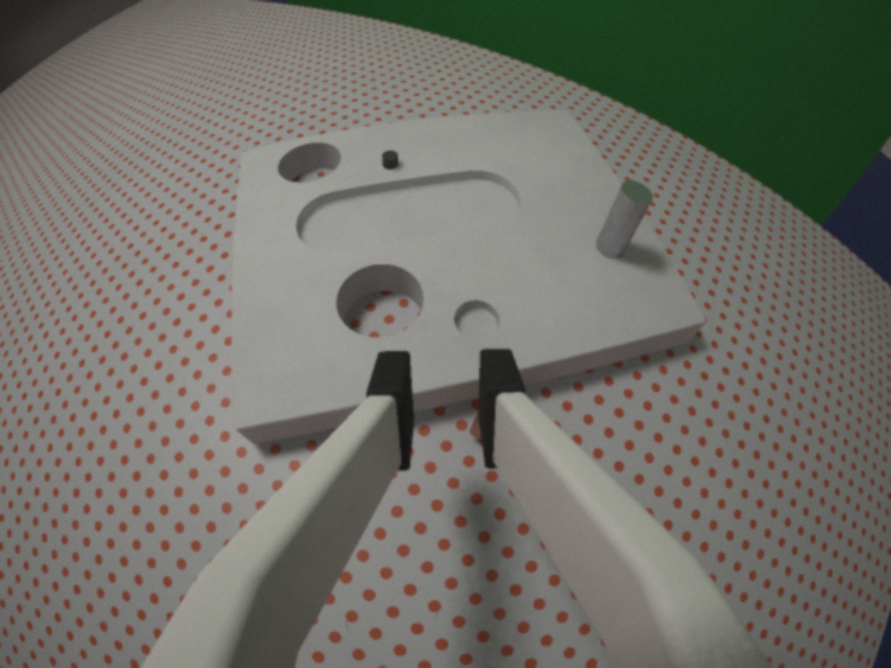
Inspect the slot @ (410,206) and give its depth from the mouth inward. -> 0.6 cm
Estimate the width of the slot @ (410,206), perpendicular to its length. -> 3.8 cm
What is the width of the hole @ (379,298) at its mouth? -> 3.4 cm
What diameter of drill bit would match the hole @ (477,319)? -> 1.7 cm
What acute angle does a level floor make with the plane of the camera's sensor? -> 29 deg
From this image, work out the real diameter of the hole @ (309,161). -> 3.4 cm
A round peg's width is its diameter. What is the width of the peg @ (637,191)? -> 1.4 cm
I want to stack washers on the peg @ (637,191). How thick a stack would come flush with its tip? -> 3.5 cm
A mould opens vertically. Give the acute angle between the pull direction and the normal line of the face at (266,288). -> 0 deg
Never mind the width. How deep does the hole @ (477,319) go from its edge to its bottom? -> 0.5 cm
